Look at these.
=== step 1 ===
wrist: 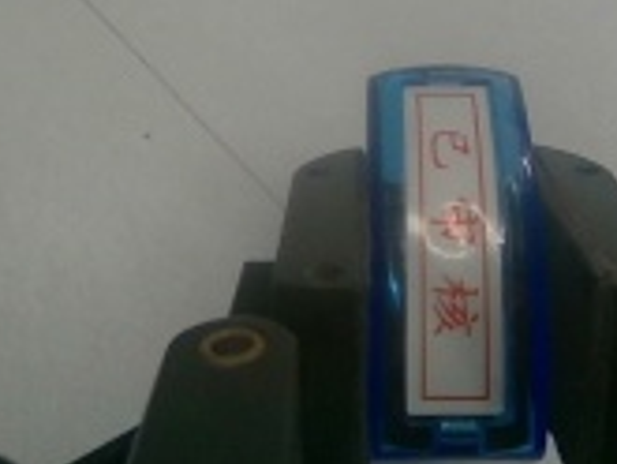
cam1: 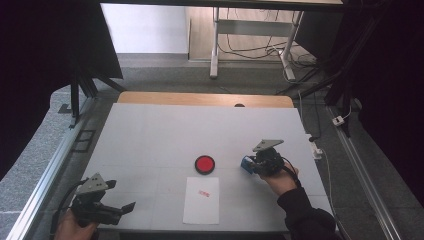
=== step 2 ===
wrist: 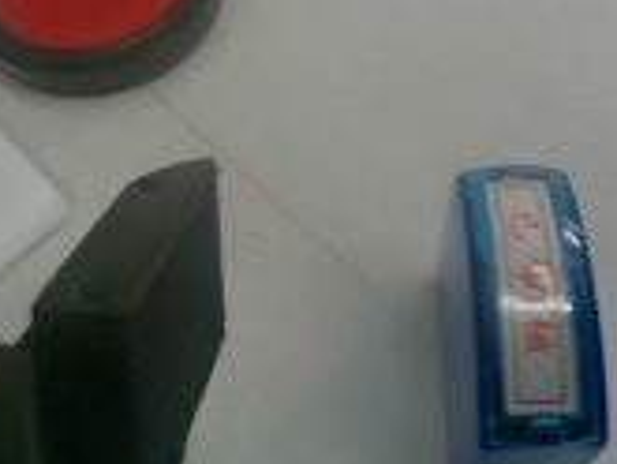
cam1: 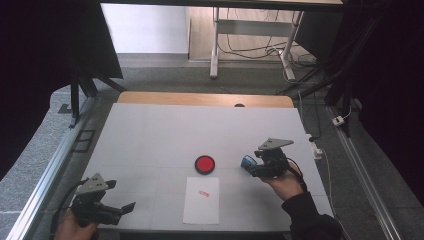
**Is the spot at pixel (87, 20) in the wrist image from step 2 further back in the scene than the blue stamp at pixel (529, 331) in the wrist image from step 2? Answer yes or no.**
Yes.

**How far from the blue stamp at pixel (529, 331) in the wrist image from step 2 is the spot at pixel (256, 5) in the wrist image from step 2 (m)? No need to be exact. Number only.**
0.14

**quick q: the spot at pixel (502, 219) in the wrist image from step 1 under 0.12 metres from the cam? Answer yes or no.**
Yes.

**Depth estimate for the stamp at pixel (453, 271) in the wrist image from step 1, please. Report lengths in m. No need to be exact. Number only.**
0.09

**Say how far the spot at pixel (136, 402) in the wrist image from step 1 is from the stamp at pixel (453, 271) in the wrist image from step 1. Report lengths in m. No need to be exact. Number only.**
0.07

